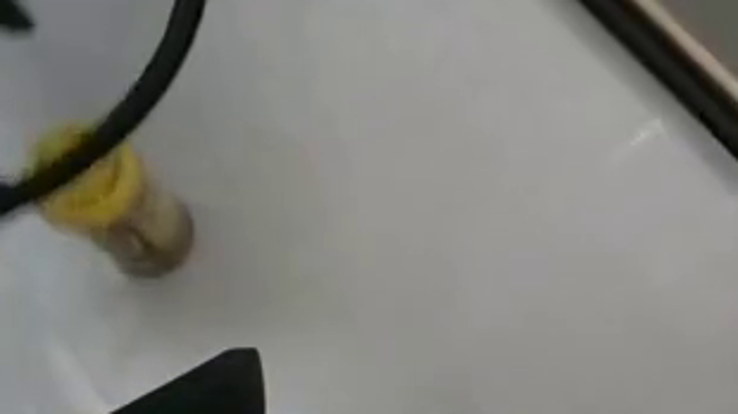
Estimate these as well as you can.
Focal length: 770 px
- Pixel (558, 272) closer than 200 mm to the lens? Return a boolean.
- False
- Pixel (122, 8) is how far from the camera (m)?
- 0.519 m
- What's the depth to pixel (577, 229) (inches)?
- 18.2 in
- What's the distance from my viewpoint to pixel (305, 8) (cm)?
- 51.4 cm
